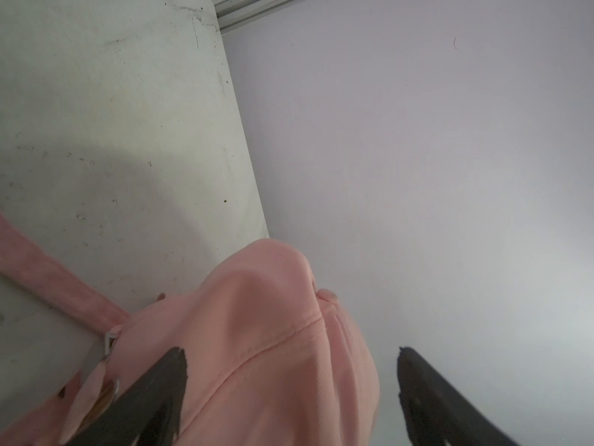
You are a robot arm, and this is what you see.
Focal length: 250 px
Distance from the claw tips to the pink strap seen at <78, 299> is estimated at 119 mm.
